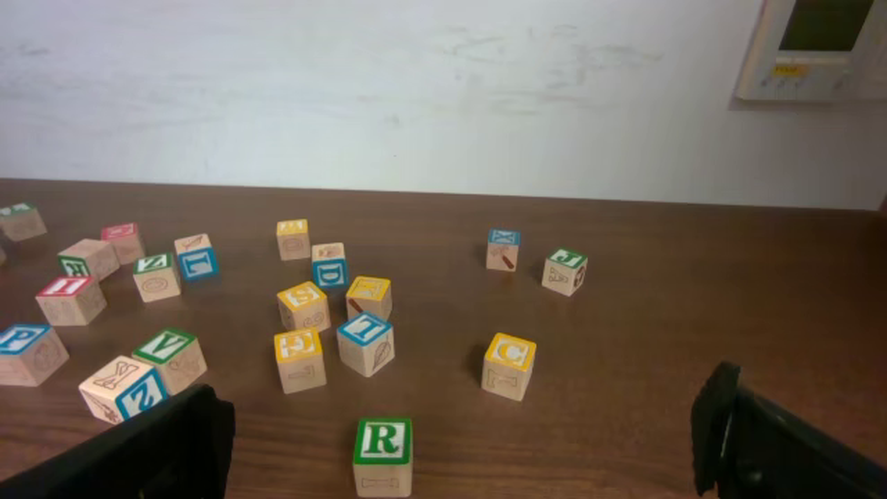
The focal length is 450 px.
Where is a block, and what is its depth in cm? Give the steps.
Position in the image: (32, 348)
Edge pixels: (34, 325), (34, 386)
Apparent size = 386 - 325 = 61 px
Actual size ≈ 4.3 cm
Depth = focal length · actual size / apparent size = 450 · 4.3 / 61 = 31.7 cm
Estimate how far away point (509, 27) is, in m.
0.522
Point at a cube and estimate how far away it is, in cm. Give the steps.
Position in the image: (509, 358)
Edge pixels: (500, 394), (516, 337)
Apparent size = √((516 - 500)² + (394 - 337)²) = 59 px
Actual size ≈ 4.1 cm
Depth = focal length · actual size / apparent size = 450 · 4.1 / 59 = 31.3 cm
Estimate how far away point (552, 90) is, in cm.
55.5
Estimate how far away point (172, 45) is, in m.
0.548
